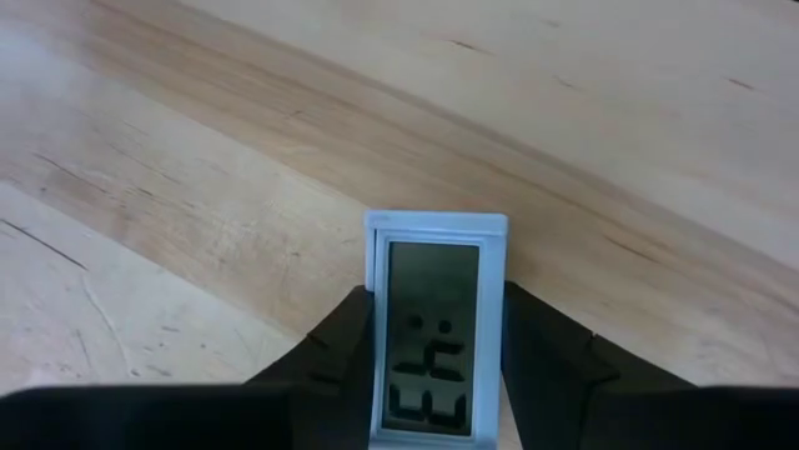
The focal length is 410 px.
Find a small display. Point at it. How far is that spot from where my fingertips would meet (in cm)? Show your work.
Where the fingertips would meet: pixel (440, 299), depth ≈ 11.0 cm
Small display: pixel (433, 270), depth ≈ 9.3 cm
Ahead = object depth − fingertip depth = 9.3 − 11.0 = -1.7 cm
Right of the fingertips ≈ -0.3 cm
Down from the fingertips ≈ -1.0 cm
Total distance = √(ahead² + right² + down²) = √((-1.7)² + (-0.3)² + (-1.0)²) = 2.0 cm
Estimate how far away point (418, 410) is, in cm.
9.3
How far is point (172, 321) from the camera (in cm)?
10.5
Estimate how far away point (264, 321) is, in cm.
10.3
